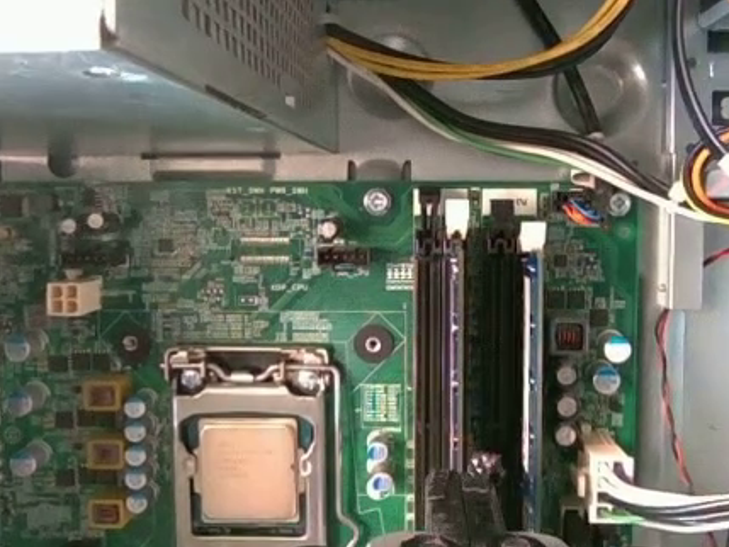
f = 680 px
The distance between the lens and the point at (x=376, y=413) is 21.0 centimeters.
The picture puts the point at (x=335, y=219) at a depth of 20.5 centimeters.
The camera is separated from the processor socket at (x=255, y=462) by 21.0 centimeters.
From the green motherboard at (x=259, y=260) to the processor socket at (x=255, y=462) it is 6.1 centimeters.
Looking at the point at (x=22, y=513) and the point at (x=570, y=143), the one further back is the point at (x=22, y=513).
The estimated depth of the green motherboard at (x=259, y=260) from the camera is 20.9 centimeters.
